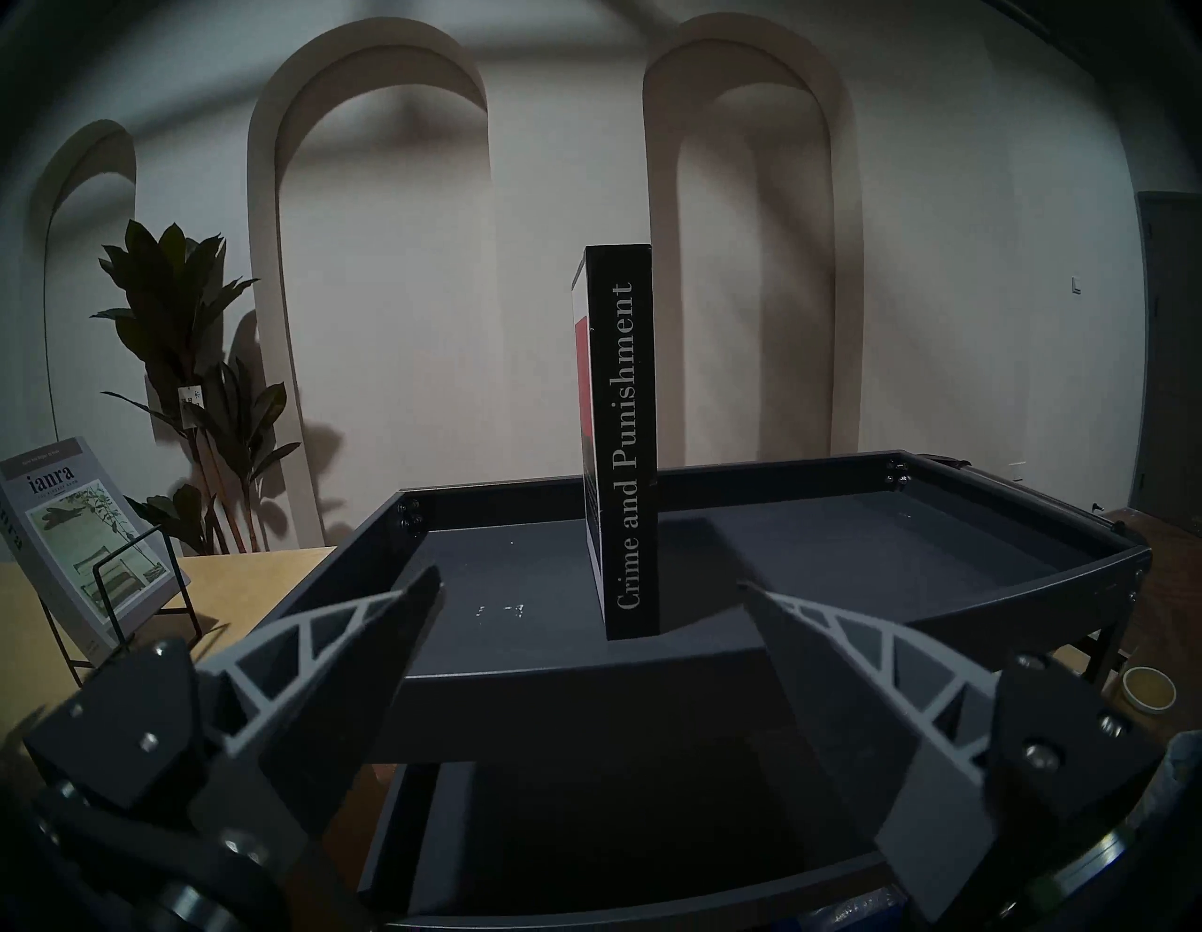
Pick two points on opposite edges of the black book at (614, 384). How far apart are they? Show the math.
Physical span ≈ 26.7 cm
Endpoints: (610, 245), (623, 637)
Apparent span = √((623 - 610)² + (637 - 245)²) = 392 px
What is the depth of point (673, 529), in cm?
52.5
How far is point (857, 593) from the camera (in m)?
0.371
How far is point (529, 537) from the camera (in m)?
0.525
